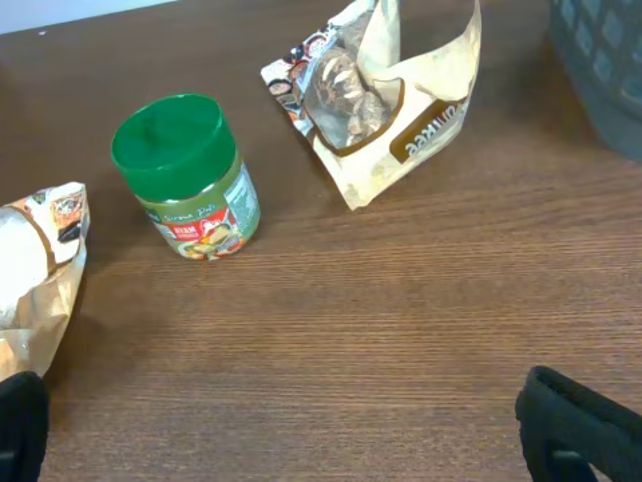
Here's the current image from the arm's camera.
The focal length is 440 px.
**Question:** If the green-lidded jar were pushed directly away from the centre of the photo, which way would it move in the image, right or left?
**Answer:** left

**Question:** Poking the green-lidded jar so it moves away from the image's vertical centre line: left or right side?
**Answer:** right

